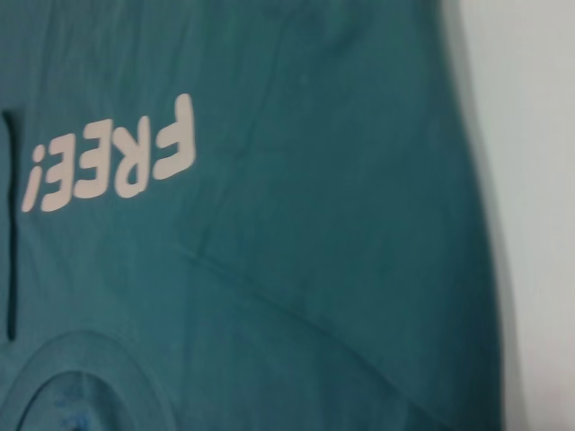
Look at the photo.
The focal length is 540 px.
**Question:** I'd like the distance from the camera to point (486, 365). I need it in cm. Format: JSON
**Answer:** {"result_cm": 19.8}

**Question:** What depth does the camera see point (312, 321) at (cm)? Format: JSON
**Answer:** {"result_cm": 24.1}

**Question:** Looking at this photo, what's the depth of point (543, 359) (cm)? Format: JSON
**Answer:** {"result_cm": 18.9}

